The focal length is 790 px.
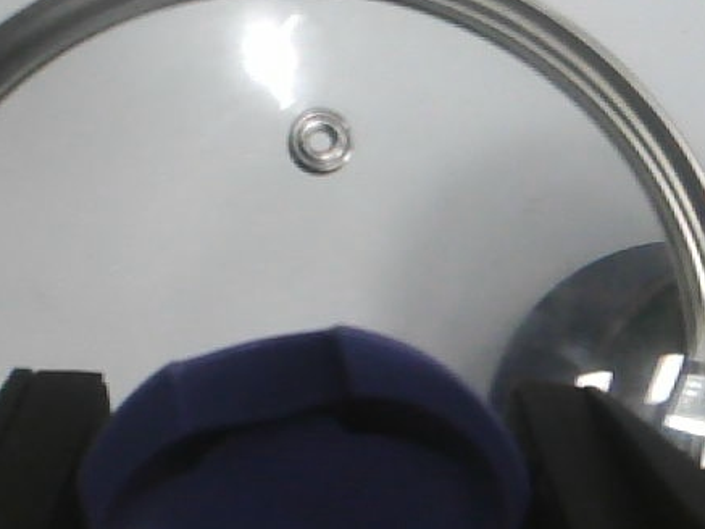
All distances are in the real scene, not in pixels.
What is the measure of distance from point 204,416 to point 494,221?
0.247m

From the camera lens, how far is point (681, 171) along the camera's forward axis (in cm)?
19.1

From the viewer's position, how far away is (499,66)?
321 millimetres

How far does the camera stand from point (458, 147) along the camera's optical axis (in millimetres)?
320

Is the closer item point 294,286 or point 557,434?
point 557,434

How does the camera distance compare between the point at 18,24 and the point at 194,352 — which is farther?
the point at 194,352

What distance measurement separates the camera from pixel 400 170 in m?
0.317

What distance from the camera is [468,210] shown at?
0.321 metres

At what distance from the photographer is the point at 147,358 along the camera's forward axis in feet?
1.006

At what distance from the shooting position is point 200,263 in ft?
1.012

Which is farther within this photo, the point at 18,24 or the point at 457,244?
the point at 457,244

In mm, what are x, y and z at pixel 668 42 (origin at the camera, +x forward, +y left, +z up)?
(326, -126, 89)

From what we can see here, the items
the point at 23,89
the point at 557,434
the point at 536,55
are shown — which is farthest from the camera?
the point at 23,89

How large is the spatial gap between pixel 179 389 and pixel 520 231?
0.828 ft

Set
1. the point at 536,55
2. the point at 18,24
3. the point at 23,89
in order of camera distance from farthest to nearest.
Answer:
1. the point at 23,89
2. the point at 536,55
3. the point at 18,24

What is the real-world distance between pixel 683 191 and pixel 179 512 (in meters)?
0.149

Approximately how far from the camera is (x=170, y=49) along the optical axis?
30.5 centimetres

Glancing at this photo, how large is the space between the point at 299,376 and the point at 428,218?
234 mm

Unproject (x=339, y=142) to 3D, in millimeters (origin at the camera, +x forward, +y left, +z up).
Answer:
(313, 5, 48)

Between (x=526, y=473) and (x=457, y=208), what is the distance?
0.752 ft

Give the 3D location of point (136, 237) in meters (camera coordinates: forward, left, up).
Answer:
(0.305, 0.085, 0.010)

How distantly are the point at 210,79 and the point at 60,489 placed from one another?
0.800 feet

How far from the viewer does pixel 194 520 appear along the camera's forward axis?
91mm
